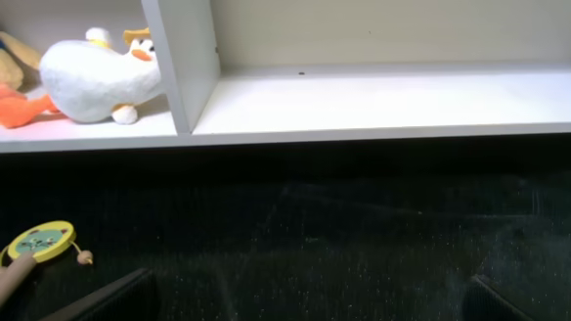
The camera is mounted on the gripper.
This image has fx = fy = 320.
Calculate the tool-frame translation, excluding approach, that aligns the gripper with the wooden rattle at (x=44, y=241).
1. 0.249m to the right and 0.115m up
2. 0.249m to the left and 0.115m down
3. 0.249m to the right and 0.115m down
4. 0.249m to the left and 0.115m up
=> 2. 0.249m to the left and 0.115m down
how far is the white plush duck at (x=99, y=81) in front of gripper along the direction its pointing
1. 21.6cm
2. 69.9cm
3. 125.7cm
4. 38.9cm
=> 1. 21.6cm
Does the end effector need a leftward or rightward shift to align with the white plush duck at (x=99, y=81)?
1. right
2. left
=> 2. left
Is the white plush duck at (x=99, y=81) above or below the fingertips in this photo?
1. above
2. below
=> 1. above
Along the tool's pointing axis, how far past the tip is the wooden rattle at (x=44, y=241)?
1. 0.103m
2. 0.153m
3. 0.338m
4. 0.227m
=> 2. 0.153m
